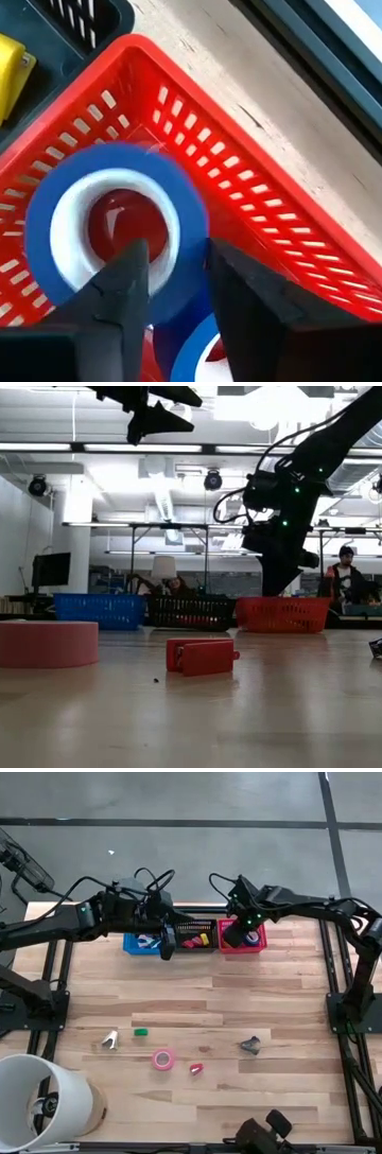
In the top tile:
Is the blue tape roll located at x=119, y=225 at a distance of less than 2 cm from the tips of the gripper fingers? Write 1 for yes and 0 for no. 0
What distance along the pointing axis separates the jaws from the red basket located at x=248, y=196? 1.3 in
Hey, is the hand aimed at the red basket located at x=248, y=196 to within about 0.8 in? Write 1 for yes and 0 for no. 0
